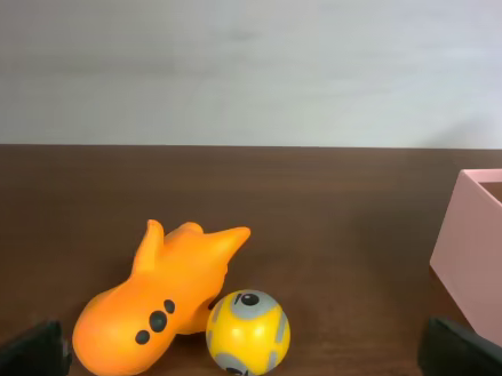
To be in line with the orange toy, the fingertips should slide 6.3 centimeters to the left.
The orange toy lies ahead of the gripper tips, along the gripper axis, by 12.2 centimeters.
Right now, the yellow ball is 14.6 centimeters from the gripper tips.
